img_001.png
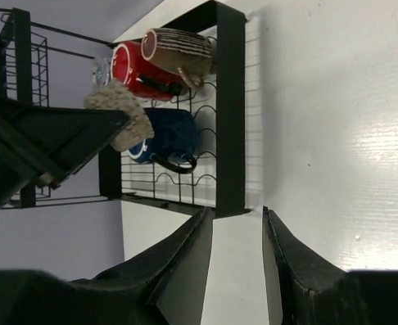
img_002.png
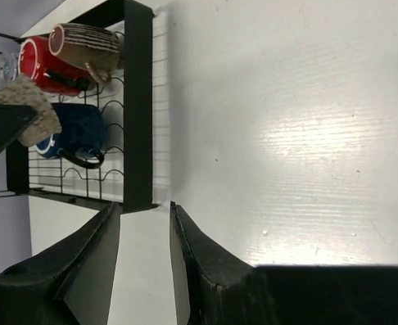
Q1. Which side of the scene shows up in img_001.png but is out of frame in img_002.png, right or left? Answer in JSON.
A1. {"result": "left"}

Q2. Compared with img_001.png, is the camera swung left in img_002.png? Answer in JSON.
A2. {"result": "no"}

